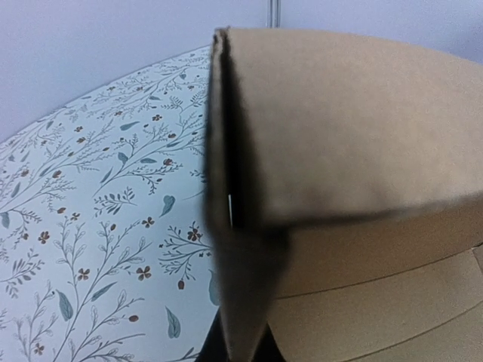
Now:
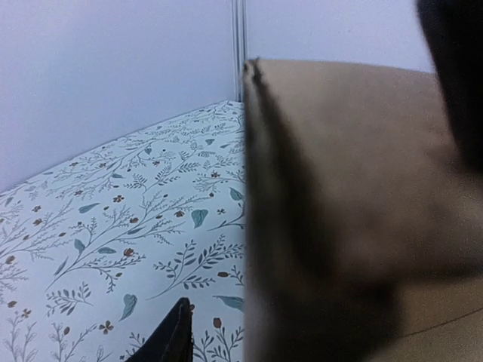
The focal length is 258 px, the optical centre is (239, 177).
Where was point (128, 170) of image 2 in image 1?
[165, 93]
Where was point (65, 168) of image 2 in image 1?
[103, 92]
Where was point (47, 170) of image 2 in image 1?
[85, 94]
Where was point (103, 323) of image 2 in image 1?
[146, 219]
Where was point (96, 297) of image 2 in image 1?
[140, 198]
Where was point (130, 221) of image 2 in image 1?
[168, 136]
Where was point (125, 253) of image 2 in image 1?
[165, 163]
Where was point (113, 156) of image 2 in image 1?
[149, 80]
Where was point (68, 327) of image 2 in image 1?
[114, 224]
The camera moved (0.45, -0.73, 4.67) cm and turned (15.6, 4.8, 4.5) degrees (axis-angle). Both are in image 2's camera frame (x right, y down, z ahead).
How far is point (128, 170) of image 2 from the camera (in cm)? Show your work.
Same point in image 1: (165, 93)
Lens distortion: too large to triangulate
Depth ≈ 39.9 cm
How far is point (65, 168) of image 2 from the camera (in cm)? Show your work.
Same point in image 1: (103, 92)
Lens distortion: too large to triangulate
Depth ≈ 41.5 cm
